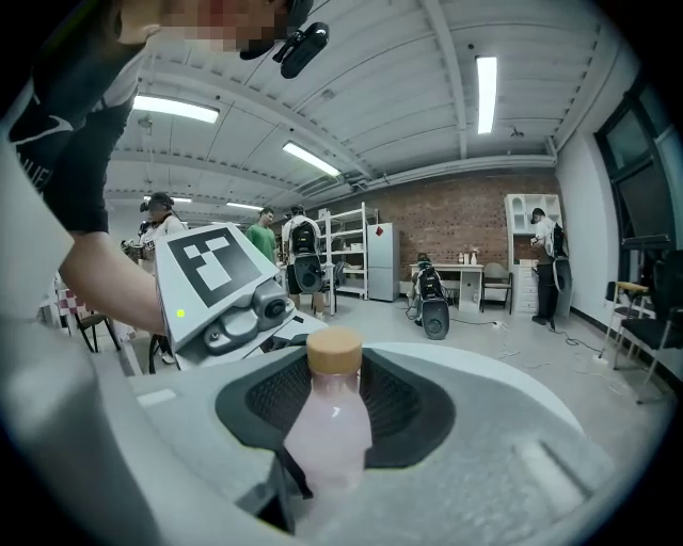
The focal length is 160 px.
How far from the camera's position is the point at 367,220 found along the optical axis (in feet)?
12.117

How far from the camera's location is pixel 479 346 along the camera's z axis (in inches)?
47.26

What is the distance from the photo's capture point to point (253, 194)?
405.8cm

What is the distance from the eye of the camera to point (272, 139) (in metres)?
2.050

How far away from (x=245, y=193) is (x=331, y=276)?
373.7 cm

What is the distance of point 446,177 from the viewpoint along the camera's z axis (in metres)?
2.561

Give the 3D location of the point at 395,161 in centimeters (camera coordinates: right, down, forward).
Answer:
(112.1, -216.3, 282.3)

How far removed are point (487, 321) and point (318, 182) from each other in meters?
4.115

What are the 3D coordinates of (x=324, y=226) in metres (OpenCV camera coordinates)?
(-0.387, -1.089, 4.109)

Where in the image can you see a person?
[548, 261]

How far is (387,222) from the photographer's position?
3415 mm

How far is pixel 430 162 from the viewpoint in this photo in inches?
107.10

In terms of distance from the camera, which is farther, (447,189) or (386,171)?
(386,171)

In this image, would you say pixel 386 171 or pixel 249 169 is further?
pixel 386 171

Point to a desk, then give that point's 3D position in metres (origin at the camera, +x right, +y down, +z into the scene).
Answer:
(471, 278), at (2.188, 0.174, 2.258)

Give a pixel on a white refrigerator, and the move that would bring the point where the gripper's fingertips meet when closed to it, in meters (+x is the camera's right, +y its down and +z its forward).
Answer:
(381,261), offset (0.783, -0.177, 2.846)

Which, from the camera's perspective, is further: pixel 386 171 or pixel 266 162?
pixel 386 171

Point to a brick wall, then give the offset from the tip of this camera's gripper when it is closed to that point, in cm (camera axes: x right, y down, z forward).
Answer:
[448, 212], offset (206.6, -110.8, 252.5)

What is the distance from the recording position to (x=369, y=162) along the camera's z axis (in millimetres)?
2926

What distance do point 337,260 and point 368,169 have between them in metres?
2.198

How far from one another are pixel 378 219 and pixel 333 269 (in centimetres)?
185.9
